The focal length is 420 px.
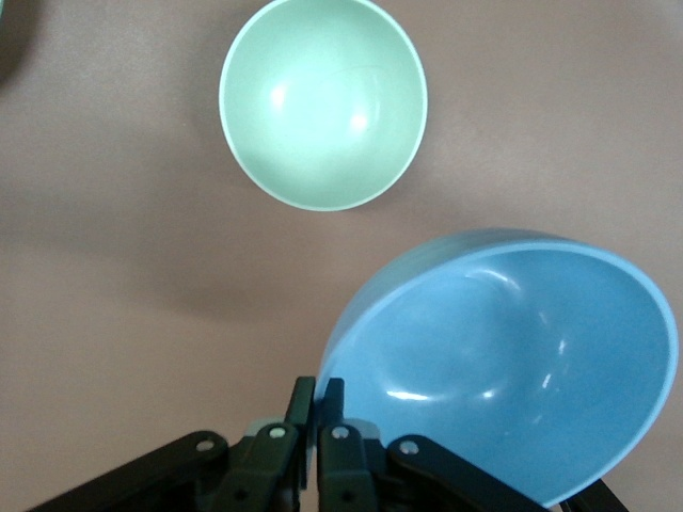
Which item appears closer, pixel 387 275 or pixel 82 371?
pixel 387 275

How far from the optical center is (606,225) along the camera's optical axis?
399mm

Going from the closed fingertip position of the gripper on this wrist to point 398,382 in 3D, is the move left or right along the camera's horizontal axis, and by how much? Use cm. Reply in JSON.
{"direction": "right", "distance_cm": 3.6}

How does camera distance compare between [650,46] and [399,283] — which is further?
[650,46]

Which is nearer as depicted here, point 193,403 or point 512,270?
point 512,270

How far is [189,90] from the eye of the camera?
0.297 m

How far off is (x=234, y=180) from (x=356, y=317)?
22.6 cm

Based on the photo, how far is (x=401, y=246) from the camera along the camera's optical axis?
367 millimetres

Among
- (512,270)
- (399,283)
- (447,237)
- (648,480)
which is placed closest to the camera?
(399,283)

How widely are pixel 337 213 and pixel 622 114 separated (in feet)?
0.888

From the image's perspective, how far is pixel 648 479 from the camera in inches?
20.69

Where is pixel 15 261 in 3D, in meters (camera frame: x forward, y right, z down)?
(0.310, -0.249, 0.001)

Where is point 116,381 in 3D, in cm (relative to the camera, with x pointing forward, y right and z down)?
(35.5, -19.7, 10.4)

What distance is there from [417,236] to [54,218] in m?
0.288

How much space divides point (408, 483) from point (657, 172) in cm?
42.6

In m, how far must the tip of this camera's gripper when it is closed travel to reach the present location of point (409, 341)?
0.055

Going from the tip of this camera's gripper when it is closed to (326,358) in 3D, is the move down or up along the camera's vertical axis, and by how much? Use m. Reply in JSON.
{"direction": "up", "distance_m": 0.029}

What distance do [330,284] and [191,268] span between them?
11.6 cm

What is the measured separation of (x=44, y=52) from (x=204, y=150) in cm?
11.6

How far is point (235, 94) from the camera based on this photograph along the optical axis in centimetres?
26.6

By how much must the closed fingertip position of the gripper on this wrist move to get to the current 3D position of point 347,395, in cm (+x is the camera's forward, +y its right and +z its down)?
(1.7, 1.1, -0.3)

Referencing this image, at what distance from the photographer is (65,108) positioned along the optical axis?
28.6cm

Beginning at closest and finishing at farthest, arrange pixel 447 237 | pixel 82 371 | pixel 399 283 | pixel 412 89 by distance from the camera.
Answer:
pixel 399 283, pixel 447 237, pixel 412 89, pixel 82 371

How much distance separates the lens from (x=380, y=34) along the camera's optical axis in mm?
268

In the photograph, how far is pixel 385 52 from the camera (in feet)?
0.908

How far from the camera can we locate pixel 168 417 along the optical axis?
0.374m

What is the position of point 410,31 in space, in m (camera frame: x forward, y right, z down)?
(0.312, 0.050, -0.174)
